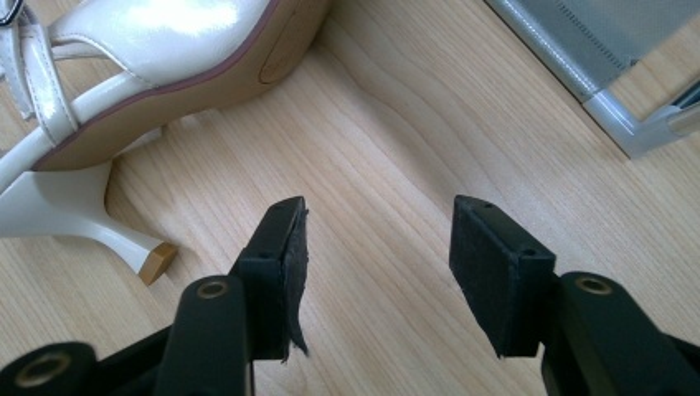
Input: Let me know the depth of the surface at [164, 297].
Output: around 16.4 centimeters
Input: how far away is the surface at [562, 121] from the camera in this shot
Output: around 17.4 centimeters
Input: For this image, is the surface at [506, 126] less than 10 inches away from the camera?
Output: yes
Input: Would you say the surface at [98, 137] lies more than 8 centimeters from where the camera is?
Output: yes
